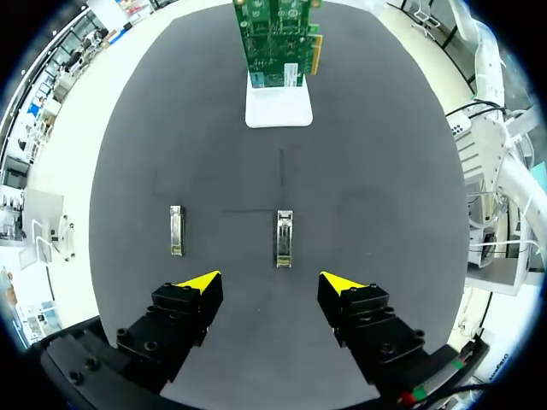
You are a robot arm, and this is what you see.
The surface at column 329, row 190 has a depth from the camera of 18.6cm.
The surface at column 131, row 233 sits 18.8cm from the camera.
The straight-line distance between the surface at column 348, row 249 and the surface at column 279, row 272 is 7.7cm.
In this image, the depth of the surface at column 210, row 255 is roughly 18.1cm.
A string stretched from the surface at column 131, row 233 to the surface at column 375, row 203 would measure 31.5cm.
